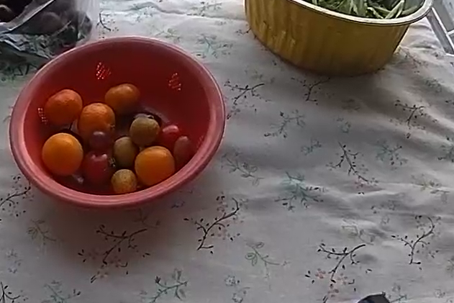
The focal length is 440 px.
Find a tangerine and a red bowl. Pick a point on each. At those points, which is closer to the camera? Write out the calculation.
Tangerine: at (60, 150), depth ≈ 38.7 cm
Red bowl: at (176, 88), depth ≈ 44.6 cm
Depths: 38.7 < 44.6
Closer: tangerine
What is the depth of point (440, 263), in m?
0.361
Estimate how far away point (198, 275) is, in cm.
36.7
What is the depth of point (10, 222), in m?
0.401
